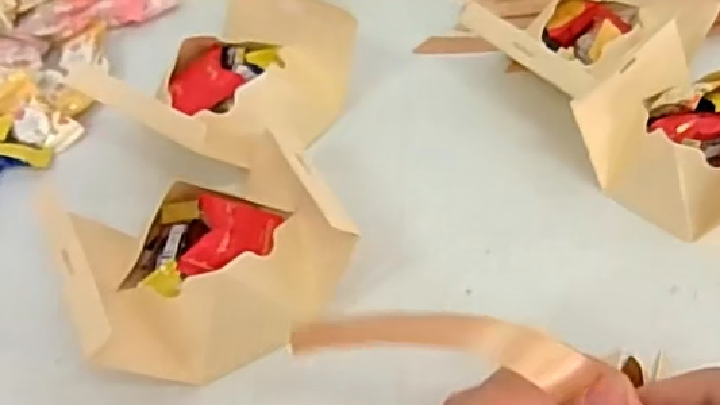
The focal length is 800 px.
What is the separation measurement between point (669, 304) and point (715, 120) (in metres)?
0.133

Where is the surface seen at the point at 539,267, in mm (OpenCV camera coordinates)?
(117, 43, 504)

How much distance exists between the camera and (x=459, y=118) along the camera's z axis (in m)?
0.596

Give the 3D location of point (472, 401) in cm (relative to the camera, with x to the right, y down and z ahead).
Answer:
(4.7, 8.2, 32.8)

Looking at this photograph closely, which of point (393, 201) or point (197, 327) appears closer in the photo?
point (197, 327)

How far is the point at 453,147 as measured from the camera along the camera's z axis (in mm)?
582

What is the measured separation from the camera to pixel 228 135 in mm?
567

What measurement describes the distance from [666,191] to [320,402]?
0.252m

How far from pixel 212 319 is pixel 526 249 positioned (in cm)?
19.5

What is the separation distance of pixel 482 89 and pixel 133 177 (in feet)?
0.853

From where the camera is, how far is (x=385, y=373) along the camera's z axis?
47.3 centimetres

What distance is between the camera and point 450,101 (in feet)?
1.989

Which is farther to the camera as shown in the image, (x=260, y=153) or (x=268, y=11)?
(x=268, y=11)

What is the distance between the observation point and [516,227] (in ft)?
1.739

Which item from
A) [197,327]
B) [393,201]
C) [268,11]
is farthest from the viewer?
[268,11]

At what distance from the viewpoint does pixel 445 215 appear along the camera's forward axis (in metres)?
0.546

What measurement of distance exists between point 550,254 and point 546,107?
13.3 cm

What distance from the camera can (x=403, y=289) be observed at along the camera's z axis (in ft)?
1.675

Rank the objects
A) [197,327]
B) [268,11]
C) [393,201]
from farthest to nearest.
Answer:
[268,11] → [393,201] → [197,327]

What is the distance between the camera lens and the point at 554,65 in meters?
0.529

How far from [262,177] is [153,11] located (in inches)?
9.66

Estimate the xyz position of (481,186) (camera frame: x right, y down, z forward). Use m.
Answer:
(0.087, -0.011, 0.556)
